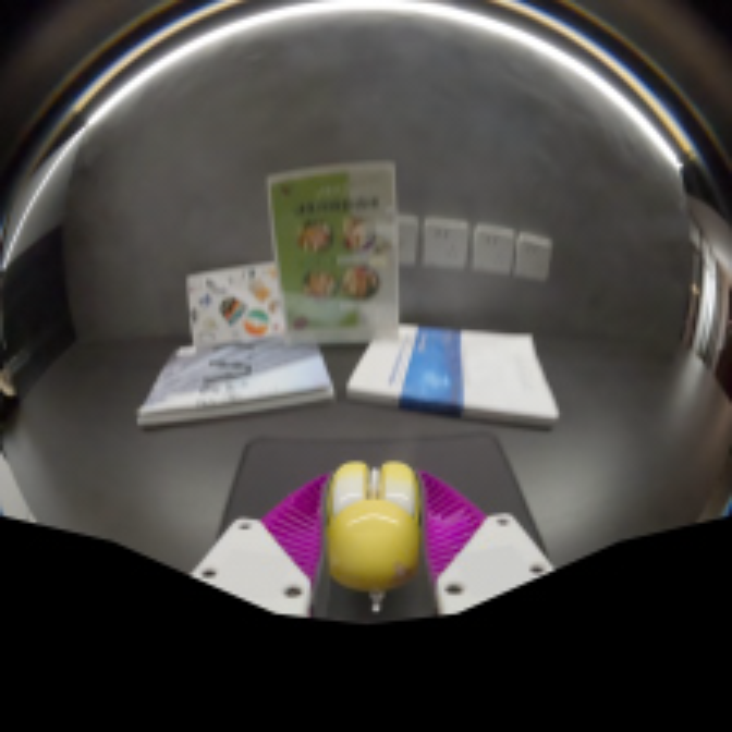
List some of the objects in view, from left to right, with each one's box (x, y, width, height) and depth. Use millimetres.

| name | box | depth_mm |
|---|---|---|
| white and blue book | [137, 340, 196, 85] | 409 |
| white patterned card | [186, 261, 98, 85] | 530 |
| black mouse pad | [219, 435, 323, 189] | 284 |
| green menu sign | [268, 163, 131, 180] | 432 |
| white book with blue band | [346, 324, 213, 101] | 412 |
| white wall socket | [399, 216, 19, 49] | 491 |
| white wall socket | [422, 219, 45, 49] | 500 |
| white wall socket | [474, 225, 42, 49] | 498 |
| white wall socket | [513, 232, 39, 49] | 495 |

